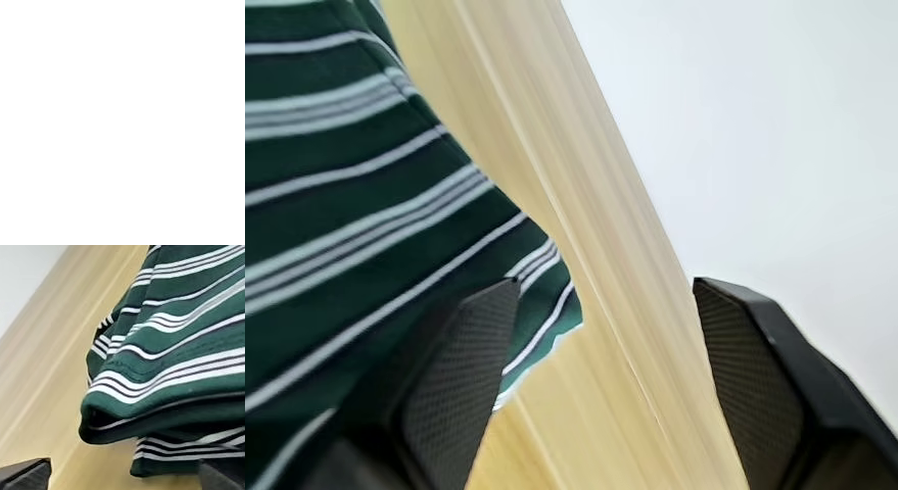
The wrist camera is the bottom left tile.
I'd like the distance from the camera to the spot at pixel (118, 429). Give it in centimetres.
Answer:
11.4 centimetres.
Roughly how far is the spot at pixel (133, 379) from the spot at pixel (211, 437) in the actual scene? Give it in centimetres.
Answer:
3.8 centimetres.
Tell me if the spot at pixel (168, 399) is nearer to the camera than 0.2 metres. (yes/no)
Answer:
Yes.
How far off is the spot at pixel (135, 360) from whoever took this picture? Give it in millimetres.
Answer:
130 millimetres.
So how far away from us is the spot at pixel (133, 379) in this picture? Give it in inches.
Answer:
4.7 inches.
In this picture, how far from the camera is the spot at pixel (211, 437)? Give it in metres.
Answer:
0.099 metres.
